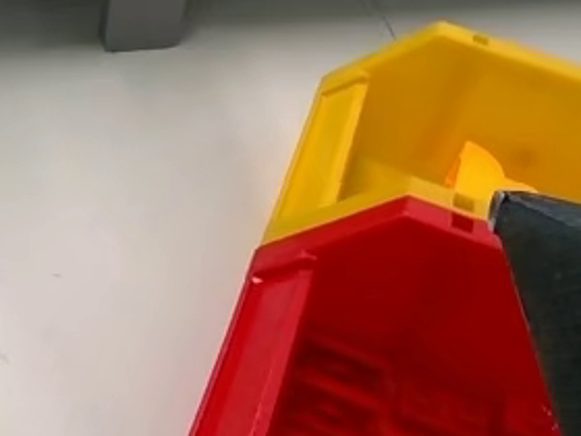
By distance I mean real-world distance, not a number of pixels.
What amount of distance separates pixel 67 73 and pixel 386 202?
0.650 ft

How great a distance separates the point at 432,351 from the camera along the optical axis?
0.958ft

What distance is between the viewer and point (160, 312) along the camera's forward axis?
1.015 feet

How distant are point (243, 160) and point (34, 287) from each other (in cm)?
12.3

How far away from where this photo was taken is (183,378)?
0.958 feet

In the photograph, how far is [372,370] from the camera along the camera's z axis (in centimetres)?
29.3

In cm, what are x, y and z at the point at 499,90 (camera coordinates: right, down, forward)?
(8.7, -5.5, 36.4)

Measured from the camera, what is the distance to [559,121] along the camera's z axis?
0.368 m

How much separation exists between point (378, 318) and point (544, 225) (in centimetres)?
19.3

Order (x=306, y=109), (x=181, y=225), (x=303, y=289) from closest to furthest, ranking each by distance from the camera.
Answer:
(x=303, y=289) → (x=181, y=225) → (x=306, y=109)

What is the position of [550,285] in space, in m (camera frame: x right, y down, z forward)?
(0.028, 0.007, 0.096)

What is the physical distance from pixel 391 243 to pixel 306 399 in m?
0.060

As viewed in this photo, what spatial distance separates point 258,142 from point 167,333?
4.91 inches

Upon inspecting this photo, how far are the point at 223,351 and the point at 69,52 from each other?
21.4 centimetres

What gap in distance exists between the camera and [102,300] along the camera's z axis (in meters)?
0.306

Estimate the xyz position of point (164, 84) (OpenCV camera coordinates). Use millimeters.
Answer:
(-63, -68, 407)

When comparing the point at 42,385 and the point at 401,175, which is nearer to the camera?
the point at 42,385

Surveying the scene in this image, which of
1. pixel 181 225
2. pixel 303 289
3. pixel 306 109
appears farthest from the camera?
pixel 306 109

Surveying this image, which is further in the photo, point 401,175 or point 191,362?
point 401,175

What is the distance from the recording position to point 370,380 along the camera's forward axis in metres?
0.292

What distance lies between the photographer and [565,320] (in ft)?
0.307

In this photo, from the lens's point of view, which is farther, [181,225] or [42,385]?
[181,225]

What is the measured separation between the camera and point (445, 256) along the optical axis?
268mm
